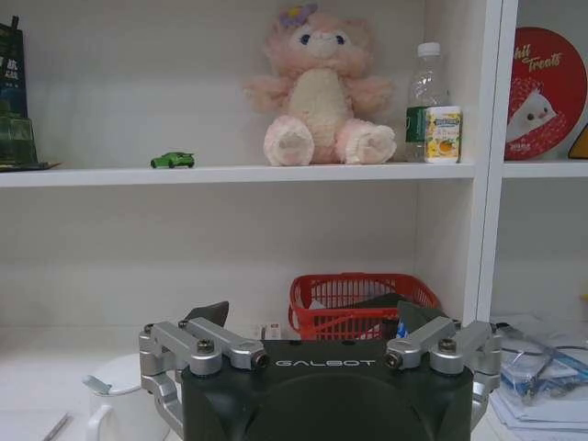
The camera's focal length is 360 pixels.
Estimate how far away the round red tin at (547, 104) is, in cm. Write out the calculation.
Physical span ≈ 19.6 cm
Endpoints: (543, 154), (553, 32)
Span in pixels = √((553 − 543)² + (154 − 32)²) = 122 px
Distance from the camera = focal length × physical span / span in pixels = 360 × 19.6 / 122 = 57.8 cm
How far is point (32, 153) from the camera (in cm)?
62.8
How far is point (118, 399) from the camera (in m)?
0.42
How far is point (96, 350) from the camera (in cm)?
69.1
